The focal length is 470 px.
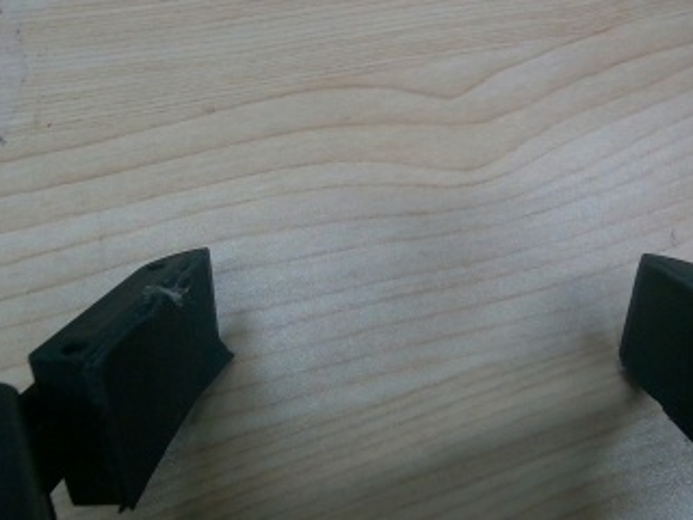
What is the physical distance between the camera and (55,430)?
2.44 inches

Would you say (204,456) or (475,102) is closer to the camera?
(204,456)

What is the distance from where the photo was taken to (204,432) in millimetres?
94

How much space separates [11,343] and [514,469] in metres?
0.11

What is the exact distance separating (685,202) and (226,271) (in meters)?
0.11

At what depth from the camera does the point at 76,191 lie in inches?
4.76

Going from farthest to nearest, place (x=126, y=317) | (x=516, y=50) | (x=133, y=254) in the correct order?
(x=516, y=50)
(x=133, y=254)
(x=126, y=317)

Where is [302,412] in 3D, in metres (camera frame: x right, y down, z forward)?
(-0.009, 0.031, 0.095)

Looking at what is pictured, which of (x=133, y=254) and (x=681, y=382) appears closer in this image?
(x=681, y=382)

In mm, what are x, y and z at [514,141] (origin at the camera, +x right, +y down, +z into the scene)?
(45, -31, 122)

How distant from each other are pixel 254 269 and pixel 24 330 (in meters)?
0.05

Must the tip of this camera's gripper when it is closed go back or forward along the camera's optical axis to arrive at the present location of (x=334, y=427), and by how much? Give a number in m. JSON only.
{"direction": "back", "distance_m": 0.020}

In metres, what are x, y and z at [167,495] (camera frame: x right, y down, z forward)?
(-0.033, 0.044, 0.090)

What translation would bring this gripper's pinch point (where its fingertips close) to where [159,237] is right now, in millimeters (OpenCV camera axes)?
(-61, -13, 2)

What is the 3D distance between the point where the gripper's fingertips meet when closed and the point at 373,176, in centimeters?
3.1

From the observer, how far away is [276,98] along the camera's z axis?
13.2 centimetres

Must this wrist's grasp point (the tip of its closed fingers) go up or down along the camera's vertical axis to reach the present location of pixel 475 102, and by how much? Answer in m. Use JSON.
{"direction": "up", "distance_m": 0.051}

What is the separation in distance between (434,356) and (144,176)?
0.08m

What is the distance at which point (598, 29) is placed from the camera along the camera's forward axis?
0.14 metres

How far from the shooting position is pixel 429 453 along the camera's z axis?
0.295 ft

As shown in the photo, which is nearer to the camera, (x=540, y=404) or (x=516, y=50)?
(x=540, y=404)

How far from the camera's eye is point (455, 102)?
128mm

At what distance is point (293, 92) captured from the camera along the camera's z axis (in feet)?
0.44

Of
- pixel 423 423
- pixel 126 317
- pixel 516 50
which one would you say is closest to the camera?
pixel 126 317

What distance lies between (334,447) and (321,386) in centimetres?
1.2

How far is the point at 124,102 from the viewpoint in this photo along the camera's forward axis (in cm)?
13.4

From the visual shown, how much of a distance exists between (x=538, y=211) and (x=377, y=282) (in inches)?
1.71
